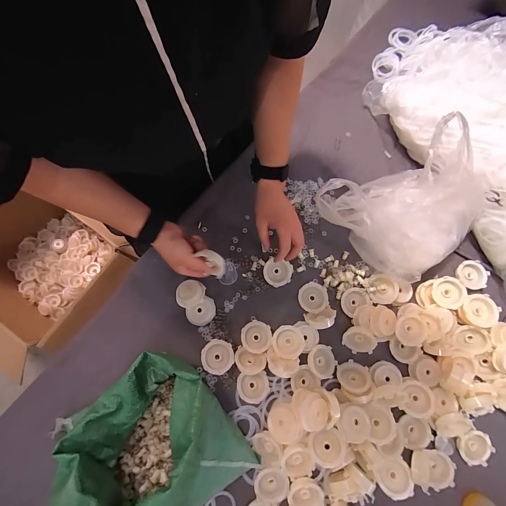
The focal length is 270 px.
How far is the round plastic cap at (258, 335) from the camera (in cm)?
47.6
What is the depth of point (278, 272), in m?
0.484
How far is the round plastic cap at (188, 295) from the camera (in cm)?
48.7
